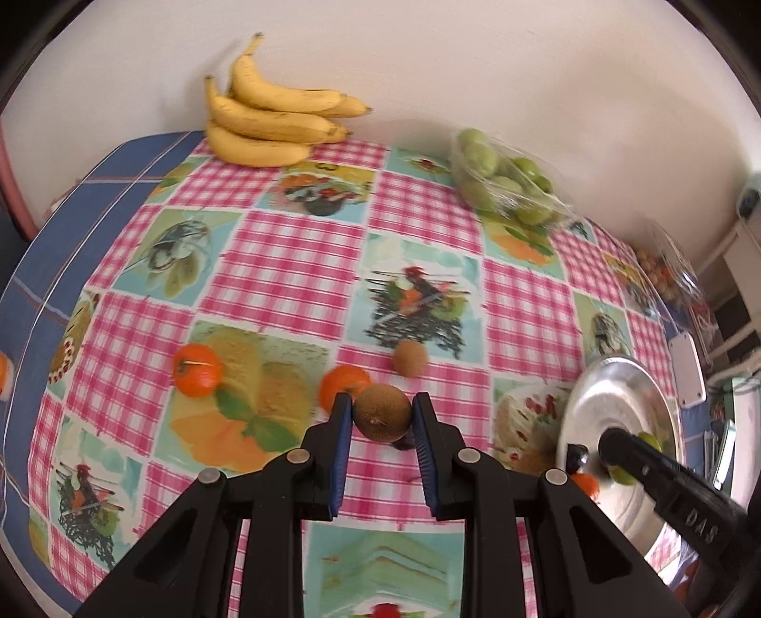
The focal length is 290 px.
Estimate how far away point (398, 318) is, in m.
0.239
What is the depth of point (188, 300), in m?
0.212
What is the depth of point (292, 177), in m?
0.310
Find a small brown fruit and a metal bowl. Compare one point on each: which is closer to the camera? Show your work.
Small brown fruit: at (381, 415), depth ~ 11.3 cm
Metal bowl: at (614, 393), depth ~ 23.8 cm
Comparison: 11.3 < 23.8
Closer: small brown fruit
